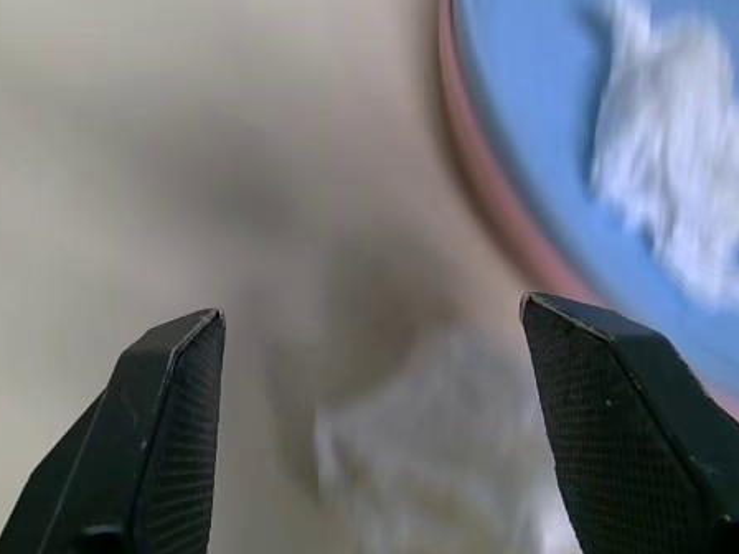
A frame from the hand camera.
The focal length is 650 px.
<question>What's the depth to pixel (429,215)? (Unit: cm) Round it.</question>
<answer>17 centimetres or so.</answer>
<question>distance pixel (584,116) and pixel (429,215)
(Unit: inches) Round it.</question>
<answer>It comes to 2 inches.</answer>
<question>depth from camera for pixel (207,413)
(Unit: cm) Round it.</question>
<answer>It's roughly 8 centimetres from the lens.</answer>
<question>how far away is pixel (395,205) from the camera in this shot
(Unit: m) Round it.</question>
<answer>Depth: 0.17 metres.</answer>
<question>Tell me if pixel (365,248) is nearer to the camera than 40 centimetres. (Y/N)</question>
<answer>Y.</answer>
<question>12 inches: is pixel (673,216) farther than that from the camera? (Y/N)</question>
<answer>N.</answer>
